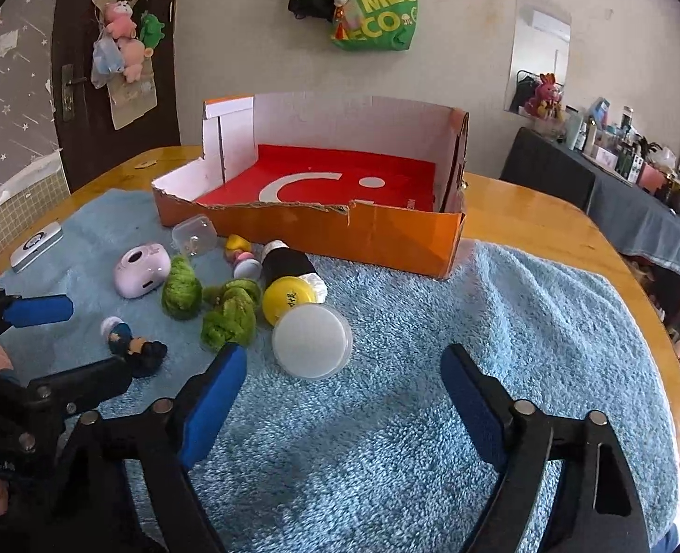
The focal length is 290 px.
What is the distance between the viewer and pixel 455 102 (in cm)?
103.6

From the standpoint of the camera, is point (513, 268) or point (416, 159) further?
point (416, 159)

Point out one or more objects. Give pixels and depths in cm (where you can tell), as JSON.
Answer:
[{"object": "cluttered side table", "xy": [648, 196]}, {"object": "white-lidded jar", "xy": [311, 341], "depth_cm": 13.2}, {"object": "black cylinder", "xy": [288, 264], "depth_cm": 18.3}, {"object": "yellow-lidded jar", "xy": [288, 299]}, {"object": "round wooden table", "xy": [554, 224], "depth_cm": 31.6}]

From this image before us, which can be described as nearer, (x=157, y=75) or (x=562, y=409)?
(x=562, y=409)

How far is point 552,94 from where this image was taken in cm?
80.0

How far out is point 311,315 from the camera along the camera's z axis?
5.28 inches

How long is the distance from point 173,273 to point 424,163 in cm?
31.5

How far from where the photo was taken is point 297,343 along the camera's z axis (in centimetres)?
13.3

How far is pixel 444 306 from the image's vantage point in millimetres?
185

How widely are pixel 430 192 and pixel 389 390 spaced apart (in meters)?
0.26

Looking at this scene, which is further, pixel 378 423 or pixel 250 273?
pixel 250 273

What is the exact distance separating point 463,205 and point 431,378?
11.8 centimetres

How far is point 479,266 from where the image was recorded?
0.700ft

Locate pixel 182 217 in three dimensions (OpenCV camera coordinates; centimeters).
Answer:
(-14.2, -5.3, 23.0)

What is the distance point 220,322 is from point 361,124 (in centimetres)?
31.1

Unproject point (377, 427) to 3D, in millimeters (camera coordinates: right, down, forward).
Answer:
(17, 69, 119)

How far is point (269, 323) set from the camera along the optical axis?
0.17 meters

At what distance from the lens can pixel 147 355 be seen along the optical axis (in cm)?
12.7
